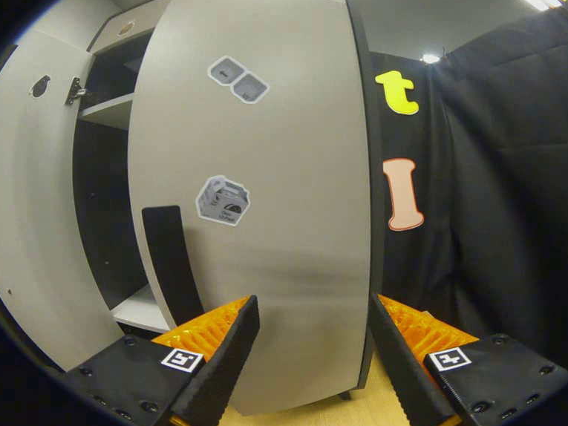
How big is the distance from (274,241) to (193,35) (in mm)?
320

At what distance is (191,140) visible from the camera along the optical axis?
0.235m

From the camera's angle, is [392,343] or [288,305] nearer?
[392,343]

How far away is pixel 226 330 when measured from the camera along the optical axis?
10.9 centimetres

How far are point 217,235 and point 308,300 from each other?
0.477ft

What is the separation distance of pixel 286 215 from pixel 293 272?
0.078 metres

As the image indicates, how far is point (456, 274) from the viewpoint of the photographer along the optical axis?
0.808 metres

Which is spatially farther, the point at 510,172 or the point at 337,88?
the point at 510,172

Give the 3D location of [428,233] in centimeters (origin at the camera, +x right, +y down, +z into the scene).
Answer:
(62.1, 11.1, 88.7)

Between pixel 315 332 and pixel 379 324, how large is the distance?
218mm

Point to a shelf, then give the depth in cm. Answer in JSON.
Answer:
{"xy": [134, 308], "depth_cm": 42.2}

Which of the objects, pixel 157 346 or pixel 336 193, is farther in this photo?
pixel 336 193

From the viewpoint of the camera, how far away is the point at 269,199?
254mm

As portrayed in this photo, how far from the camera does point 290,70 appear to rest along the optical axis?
0.229m

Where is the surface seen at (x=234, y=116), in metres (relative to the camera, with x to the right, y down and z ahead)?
(-0.057, -0.117, 0.235)

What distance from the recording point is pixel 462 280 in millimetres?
767

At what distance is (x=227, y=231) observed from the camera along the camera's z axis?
256mm

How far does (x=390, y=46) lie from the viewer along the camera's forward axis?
3.024ft
